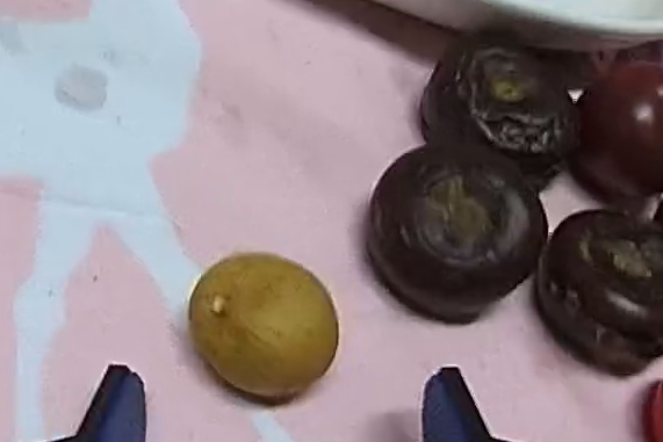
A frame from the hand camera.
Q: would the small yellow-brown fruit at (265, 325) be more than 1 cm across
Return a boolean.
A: true
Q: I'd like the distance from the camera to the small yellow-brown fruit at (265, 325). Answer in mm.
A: 120
